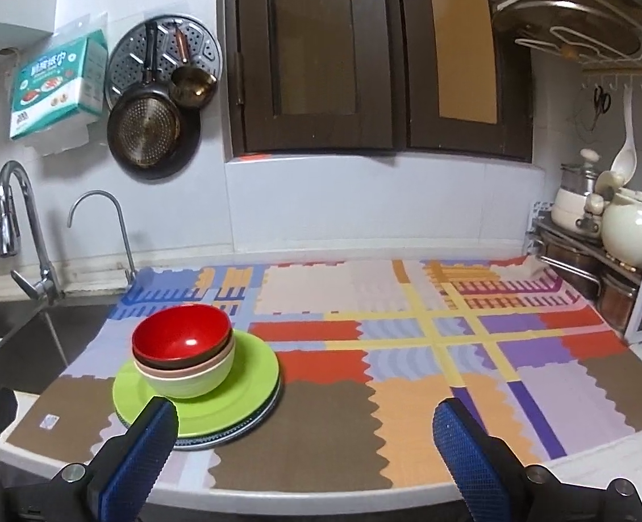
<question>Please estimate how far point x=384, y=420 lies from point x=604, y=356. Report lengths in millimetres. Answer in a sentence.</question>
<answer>I get 399 millimetres.</answer>
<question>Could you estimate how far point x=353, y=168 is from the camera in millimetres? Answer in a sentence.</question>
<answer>I'd estimate 715 millimetres.</answer>
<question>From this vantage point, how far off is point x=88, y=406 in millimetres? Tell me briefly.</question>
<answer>354 millimetres or so.</answer>
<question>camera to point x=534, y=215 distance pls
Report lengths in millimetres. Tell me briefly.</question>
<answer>724 millimetres or so.</answer>
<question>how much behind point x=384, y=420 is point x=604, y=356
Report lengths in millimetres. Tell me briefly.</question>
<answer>Looks like 64 millimetres.</answer>
